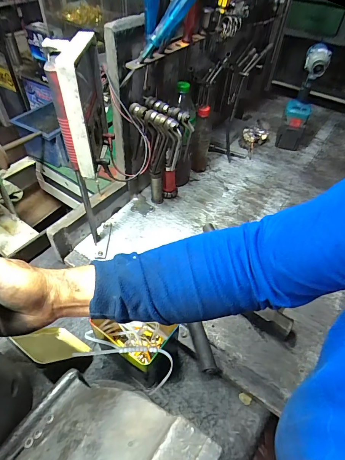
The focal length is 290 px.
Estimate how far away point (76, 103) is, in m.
0.416
